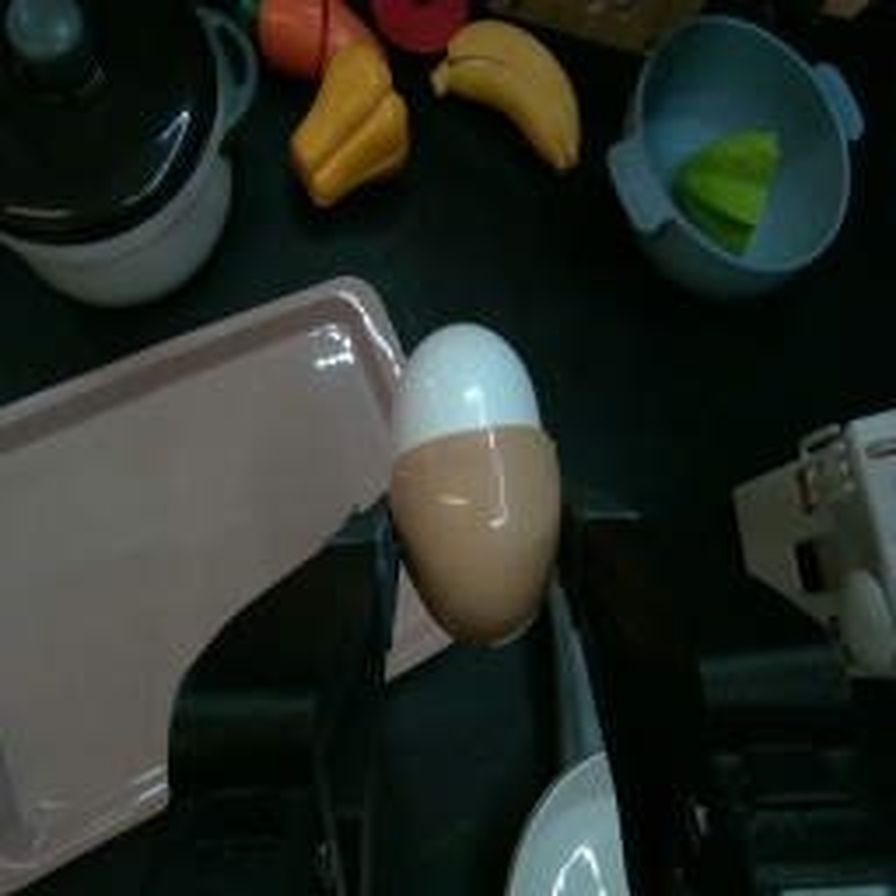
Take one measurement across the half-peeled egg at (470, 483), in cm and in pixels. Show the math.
True size ≈ 3.7 cm
Opposite edges: (390, 483), (558, 483)
Apparent size = 558 - 390 = 168 px
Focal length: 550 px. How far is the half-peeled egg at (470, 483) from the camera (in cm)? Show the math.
Depth = focal length × true size / apparent size = 550 × 3.7 / 168 = 12.1 cm
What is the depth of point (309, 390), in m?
0.27
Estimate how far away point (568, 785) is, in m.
0.23
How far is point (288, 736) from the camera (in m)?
0.07
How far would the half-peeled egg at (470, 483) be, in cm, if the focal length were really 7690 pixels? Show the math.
Depth = focal length × true size / apparent size = 7690 × 3.7 / 168 = 169.4 cm
